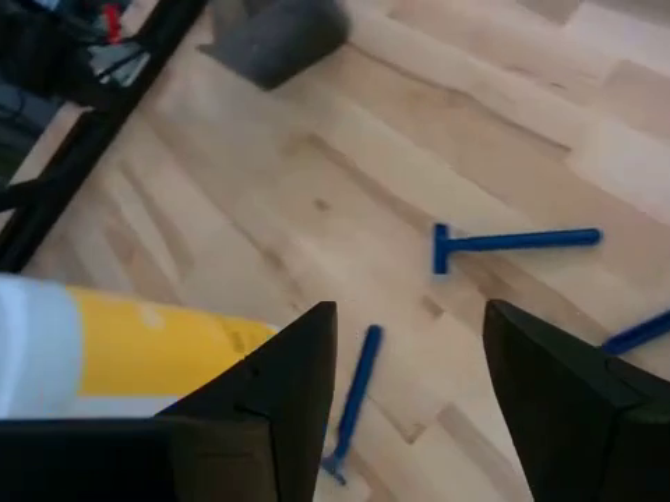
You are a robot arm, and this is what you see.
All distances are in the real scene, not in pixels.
- point (90, 279) → point (559, 300) length: 539 mm.
- spatial distance point (508, 158) to point (582, 154): 51 mm.
- point (90, 279) depth: 587 mm.
- point (392, 267) range from camera: 360 mm.
